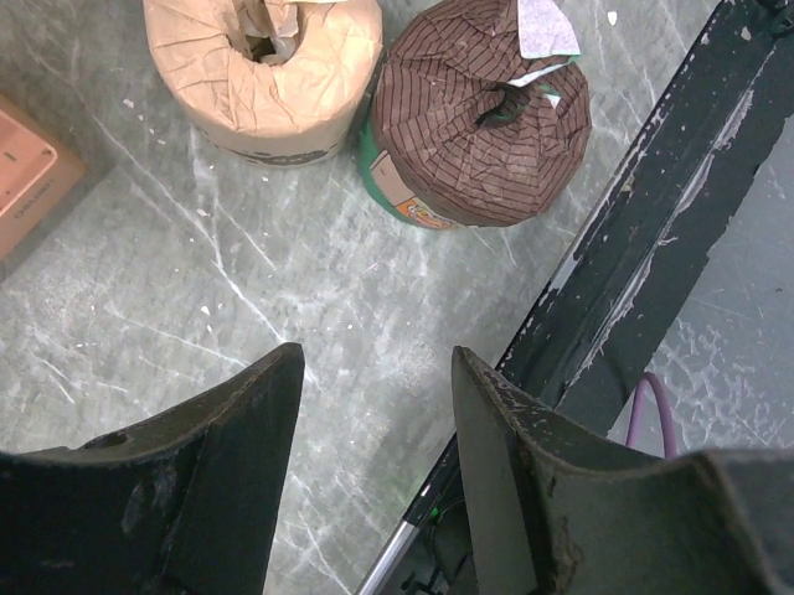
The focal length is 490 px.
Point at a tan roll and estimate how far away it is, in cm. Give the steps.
Location: (271, 77)
Edge pixels: (165, 83), (367, 83)
Span in the image = 367 − 165 = 202 px
Physical span ≈ 9.4 cm
Depth = focal length × physical span ÷ span in the image = 490 × 9.4 ÷ 202 = 22.8 cm
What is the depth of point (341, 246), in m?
0.356
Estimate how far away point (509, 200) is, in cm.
24.9
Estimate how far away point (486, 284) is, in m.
0.383
